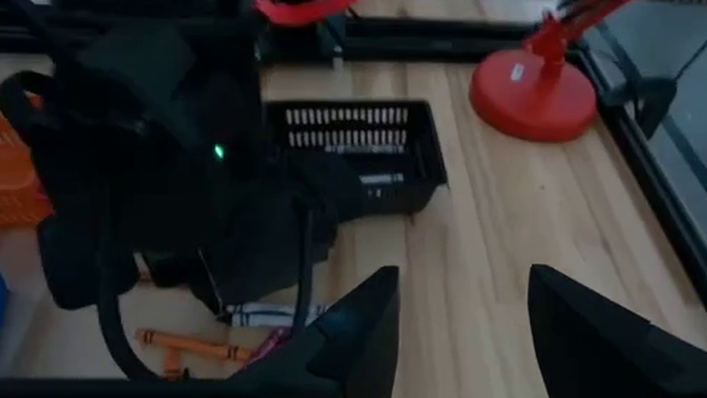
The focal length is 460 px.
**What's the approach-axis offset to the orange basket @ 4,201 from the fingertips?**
I'd say 22.3 centimeters.

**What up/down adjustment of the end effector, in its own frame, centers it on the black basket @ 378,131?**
Shift 3.9 centimeters down.

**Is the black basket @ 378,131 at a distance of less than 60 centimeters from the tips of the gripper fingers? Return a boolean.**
True

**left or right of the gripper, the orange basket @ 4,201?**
Should be left.

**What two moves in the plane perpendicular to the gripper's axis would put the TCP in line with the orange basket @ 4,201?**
Move 32.1 centimeters left and 6.1 centimeters down.

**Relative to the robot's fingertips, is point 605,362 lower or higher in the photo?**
In the photo, point 605,362 appears lower than the robot's fingertips.

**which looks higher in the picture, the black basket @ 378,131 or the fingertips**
In the picture, the black basket @ 378,131 appears higher than the fingertips.

